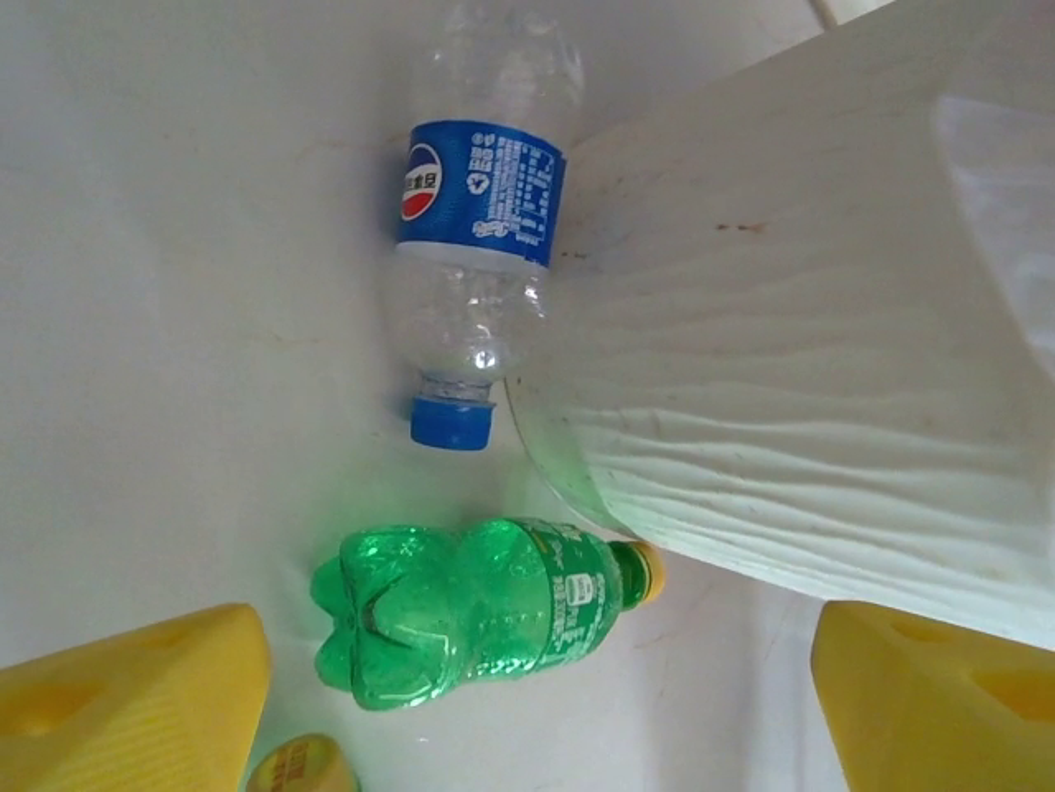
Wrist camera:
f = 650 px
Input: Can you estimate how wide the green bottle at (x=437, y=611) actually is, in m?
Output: 0.055
